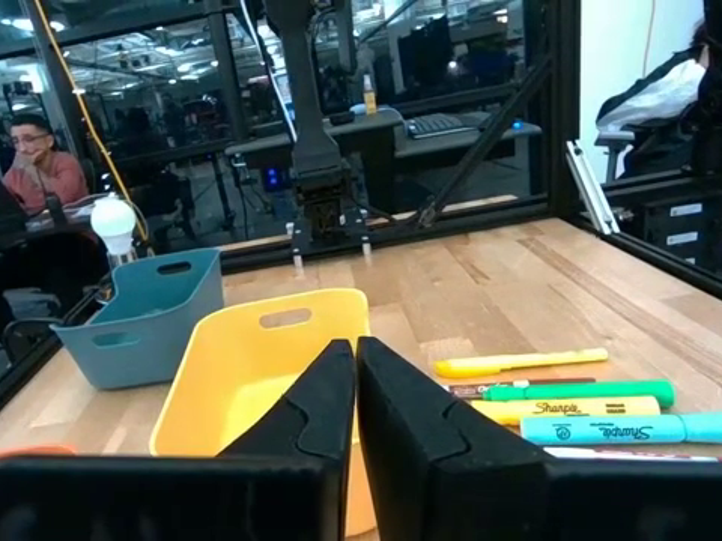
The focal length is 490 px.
### How should I move — left/right, up/down — so the gripper aims at the yellow marker near column 473, row 367 in centimeters?
right: 12.6 cm and down: 15.8 cm

### Is the yellow bin near column 248, row 358 on the gripper's right or left side?
left

### What lateral correction lines the TCP up with the teal bin near column 128, row 346 in centimeters?
left: 18.5 cm

### How far must the jaws travel forward to reach the level of the teal bin near column 128, row 346 in centimeters?
31.4 cm

### what's the forward distance to the yellow bin near column 248, row 358 from the fingertips along the approach axis
Report lengths in centimeters.
29.3 cm

### How much farther forward along the gripper's pointing direction is the yellow marker near column 473, row 367 than the fingertips in centimeters?
26.3 cm

